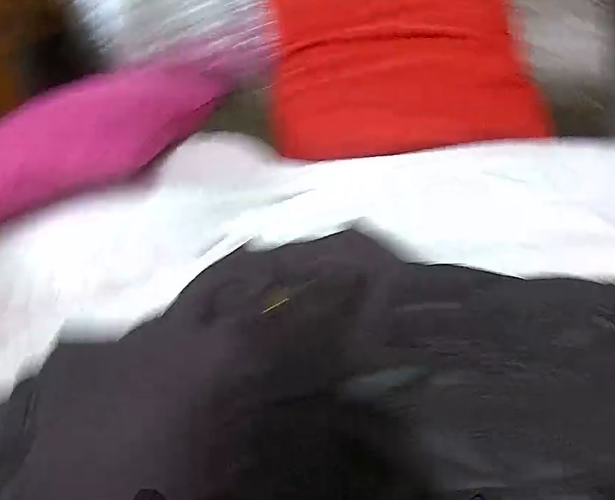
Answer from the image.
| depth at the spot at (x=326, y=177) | 0.488 m |
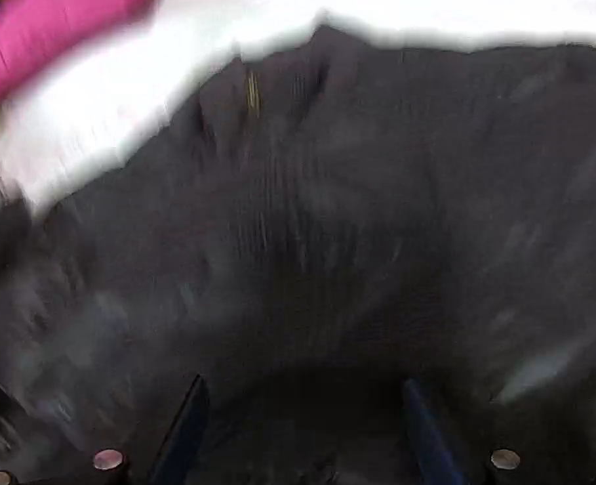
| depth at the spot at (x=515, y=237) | 0.130 m |
